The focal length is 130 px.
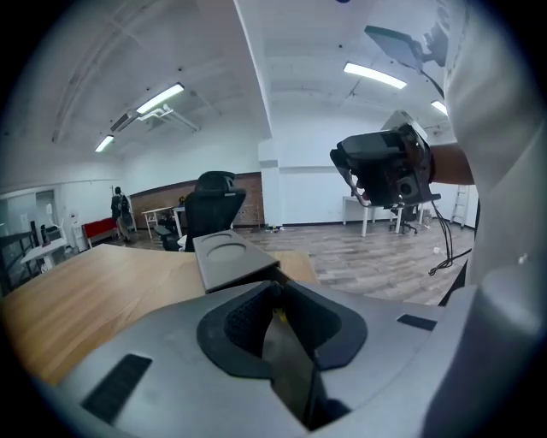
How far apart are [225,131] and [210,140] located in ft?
1.478

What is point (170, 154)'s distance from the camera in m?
2.917

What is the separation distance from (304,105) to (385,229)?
3490 mm

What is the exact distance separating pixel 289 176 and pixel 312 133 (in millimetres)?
1152

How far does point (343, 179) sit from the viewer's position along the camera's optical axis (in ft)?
9.508

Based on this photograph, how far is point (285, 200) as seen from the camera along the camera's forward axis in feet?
10.161

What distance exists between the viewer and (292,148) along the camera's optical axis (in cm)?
274.1

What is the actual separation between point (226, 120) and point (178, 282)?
3.708 m

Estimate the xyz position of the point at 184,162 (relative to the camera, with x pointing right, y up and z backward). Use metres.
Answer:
(-2.560, 1.563, -2.980)

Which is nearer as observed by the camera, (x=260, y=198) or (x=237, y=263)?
(x=237, y=263)

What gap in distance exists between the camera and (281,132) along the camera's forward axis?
2.649 meters

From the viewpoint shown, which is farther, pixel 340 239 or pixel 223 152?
pixel 223 152

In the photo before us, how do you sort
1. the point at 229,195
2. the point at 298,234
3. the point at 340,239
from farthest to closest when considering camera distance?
the point at 298,234
the point at 340,239
the point at 229,195

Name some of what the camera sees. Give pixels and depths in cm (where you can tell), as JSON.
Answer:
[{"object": "knife", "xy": [279, 315]}, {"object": "box", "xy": [230, 262], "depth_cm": 21.0}]

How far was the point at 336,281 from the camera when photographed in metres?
1.229

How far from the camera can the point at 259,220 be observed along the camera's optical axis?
10.672 feet

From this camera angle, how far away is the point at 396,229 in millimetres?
2296

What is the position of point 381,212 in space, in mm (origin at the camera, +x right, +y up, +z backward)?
(2872, 182, -2974)
